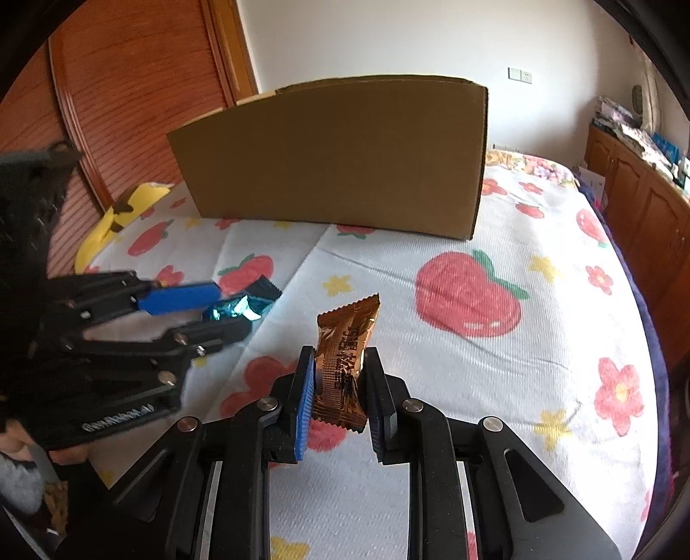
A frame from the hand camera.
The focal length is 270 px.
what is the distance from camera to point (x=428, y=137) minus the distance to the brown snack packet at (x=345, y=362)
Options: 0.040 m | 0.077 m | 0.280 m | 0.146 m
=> 0.040 m
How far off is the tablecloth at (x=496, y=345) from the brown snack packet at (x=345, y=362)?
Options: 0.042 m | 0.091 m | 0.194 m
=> 0.091 m
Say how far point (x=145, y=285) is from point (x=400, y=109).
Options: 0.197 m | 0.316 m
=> 0.197 m
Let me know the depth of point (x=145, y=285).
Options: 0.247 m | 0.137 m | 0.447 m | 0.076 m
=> 0.137 m
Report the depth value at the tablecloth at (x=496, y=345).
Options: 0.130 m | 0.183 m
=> 0.130 m
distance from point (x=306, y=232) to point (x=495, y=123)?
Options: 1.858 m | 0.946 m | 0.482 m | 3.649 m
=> 1.858 m
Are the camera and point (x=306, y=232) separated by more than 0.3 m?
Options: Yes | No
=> No
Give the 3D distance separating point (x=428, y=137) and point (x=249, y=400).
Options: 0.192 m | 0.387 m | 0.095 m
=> 0.192 m
